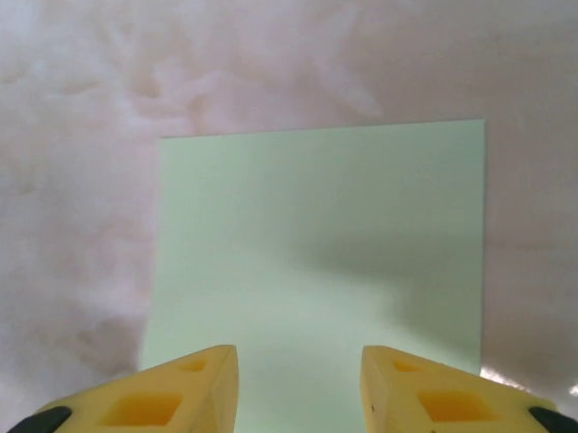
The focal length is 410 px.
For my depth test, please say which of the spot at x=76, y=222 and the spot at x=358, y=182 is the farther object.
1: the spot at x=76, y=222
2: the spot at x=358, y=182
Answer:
1
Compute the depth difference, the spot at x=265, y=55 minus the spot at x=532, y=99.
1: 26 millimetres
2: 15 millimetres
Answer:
1
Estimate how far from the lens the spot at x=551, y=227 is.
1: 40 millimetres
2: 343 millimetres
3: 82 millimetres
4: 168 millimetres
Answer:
3
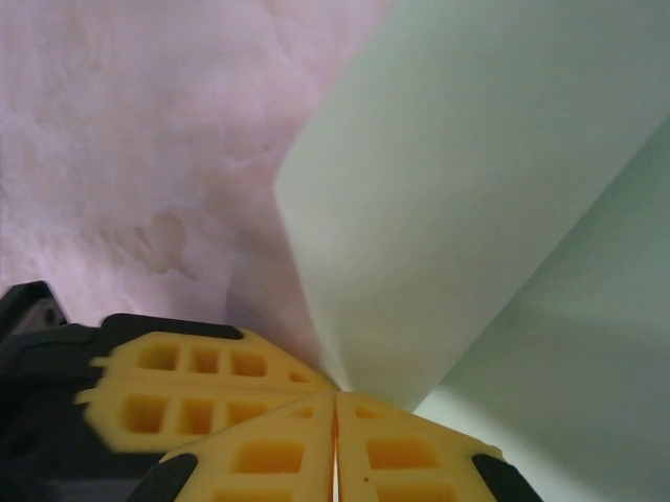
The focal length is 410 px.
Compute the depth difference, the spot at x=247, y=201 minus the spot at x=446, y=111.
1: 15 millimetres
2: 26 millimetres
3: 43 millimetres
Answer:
3
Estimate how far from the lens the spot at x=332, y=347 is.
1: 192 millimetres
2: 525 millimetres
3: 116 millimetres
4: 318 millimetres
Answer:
3
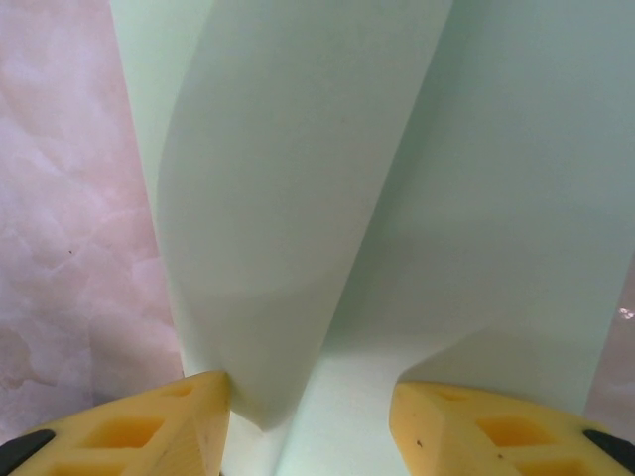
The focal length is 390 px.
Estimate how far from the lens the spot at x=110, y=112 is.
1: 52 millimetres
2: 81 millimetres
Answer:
2
